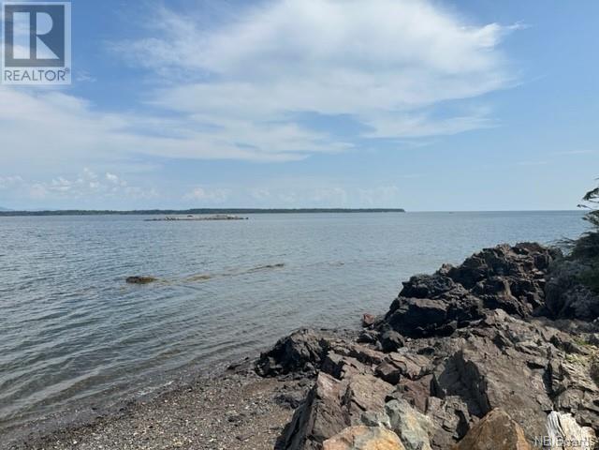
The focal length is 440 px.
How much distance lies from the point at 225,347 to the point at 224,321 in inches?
186

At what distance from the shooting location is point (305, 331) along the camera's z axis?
19828 mm

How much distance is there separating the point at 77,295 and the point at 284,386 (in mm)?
24015

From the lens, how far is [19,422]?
14.6 meters

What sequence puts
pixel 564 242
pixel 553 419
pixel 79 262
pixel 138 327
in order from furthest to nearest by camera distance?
pixel 79 262 → pixel 564 242 → pixel 138 327 → pixel 553 419

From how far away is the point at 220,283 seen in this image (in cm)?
3997

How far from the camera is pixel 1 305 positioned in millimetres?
30594

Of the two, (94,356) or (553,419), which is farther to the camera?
(94,356)

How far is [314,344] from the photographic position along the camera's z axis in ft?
62.4

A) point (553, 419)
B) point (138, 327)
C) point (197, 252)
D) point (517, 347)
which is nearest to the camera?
point (553, 419)

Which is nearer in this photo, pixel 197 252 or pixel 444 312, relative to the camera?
pixel 444 312

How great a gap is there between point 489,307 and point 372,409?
17915 millimetres

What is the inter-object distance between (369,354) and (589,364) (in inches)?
259

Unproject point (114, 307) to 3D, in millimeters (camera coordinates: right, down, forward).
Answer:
(-12952, 5738, 30562)

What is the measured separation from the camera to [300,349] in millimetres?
18562

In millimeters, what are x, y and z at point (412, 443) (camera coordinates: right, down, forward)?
(2025, 3924, 7832)

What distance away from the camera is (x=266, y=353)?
19.4 m

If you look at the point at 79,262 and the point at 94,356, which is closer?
the point at 94,356

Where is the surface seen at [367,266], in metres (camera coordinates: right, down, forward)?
(8.16, 5.01, 52.47)

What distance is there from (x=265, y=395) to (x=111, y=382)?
6.84 metres

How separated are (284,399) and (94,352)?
1113cm

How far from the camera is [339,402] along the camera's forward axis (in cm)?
988

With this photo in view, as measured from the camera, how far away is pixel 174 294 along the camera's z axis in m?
34.9
